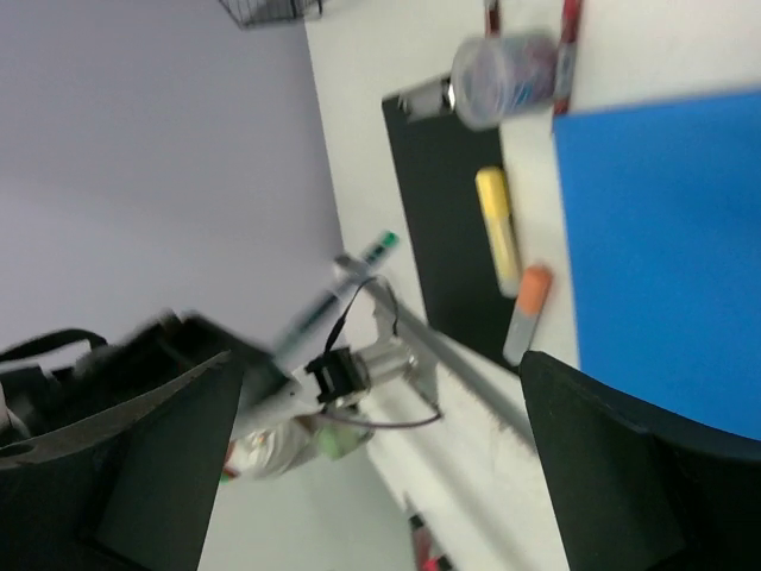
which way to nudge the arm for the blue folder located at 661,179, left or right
Right.

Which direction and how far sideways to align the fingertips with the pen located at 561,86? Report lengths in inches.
Right 4.8 in.

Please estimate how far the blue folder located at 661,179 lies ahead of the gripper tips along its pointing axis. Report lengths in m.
0.146 m.

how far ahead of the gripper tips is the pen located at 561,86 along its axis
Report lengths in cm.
22.9 cm.

